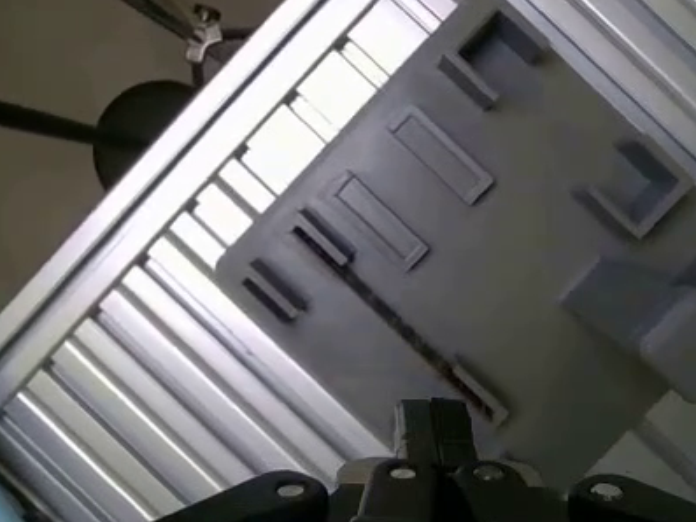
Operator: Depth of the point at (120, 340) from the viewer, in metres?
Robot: approx. 0.386 m
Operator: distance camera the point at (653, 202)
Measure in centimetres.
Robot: approx. 32.1 cm
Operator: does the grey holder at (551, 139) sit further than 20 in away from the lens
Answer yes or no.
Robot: no
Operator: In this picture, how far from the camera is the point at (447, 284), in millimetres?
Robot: approx. 360 mm
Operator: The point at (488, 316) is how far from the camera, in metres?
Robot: approx. 0.360 m
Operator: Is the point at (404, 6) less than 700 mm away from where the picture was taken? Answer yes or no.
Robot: yes
